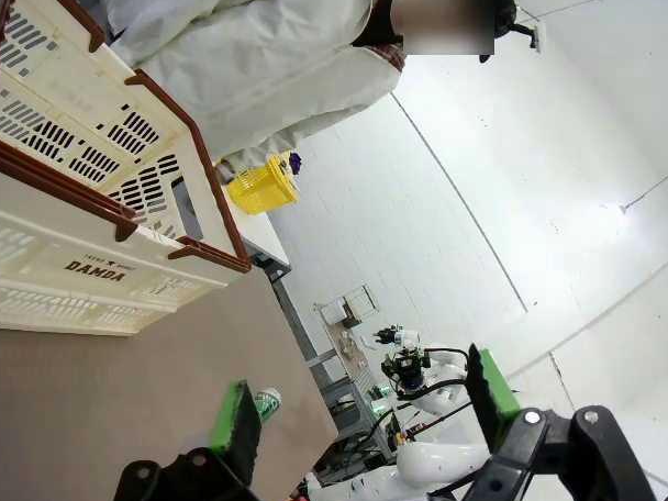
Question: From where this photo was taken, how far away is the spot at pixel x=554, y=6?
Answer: 3.655 metres

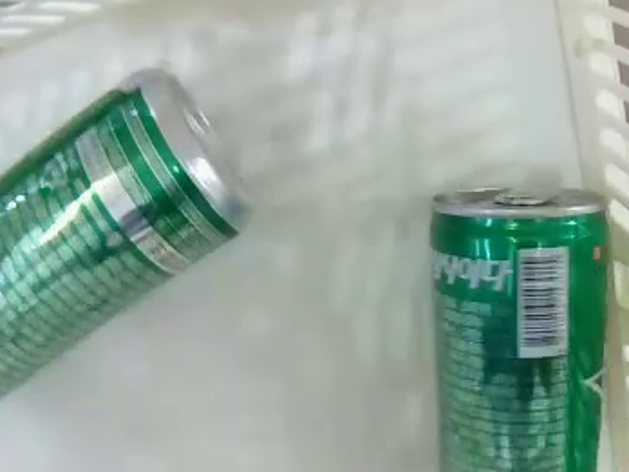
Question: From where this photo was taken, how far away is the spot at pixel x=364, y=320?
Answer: 0.210 metres

